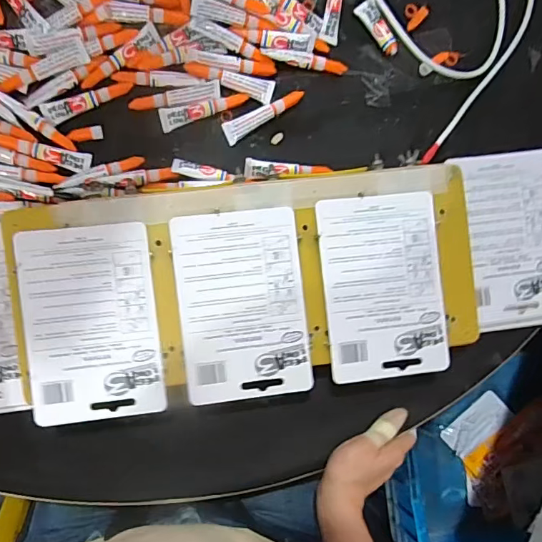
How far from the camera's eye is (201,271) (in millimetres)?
402

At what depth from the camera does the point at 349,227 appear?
43.4 cm

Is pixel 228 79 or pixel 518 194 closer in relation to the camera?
pixel 228 79

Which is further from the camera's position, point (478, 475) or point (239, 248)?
point (478, 475)

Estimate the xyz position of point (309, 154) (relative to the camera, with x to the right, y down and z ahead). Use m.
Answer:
(0.035, -0.111, 0.475)

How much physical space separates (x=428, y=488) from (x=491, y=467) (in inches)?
4.33

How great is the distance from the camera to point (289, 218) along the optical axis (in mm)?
422

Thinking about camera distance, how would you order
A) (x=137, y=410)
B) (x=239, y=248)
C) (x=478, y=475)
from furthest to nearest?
(x=478, y=475)
(x=239, y=248)
(x=137, y=410)

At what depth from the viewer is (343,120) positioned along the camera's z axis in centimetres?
48.9

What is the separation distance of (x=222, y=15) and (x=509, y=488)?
0.809 m

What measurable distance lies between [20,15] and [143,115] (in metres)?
0.135

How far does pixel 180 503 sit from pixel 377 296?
0.921ft

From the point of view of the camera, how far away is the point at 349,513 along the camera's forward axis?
41.2 centimetres

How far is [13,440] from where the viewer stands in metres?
0.389

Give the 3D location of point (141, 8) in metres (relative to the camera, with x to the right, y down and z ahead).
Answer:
(-0.122, -0.238, 0.444)

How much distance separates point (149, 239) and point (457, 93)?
0.344 m

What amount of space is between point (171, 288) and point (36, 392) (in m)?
0.144

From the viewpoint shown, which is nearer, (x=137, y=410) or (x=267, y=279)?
(x=137, y=410)

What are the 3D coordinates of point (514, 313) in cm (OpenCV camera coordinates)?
(24.3, 4.7, 49.8)

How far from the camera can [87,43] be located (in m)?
0.431

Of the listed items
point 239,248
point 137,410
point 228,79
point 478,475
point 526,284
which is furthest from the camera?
point 478,475

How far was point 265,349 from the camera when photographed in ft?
1.328

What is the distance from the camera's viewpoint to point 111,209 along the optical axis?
0.389m
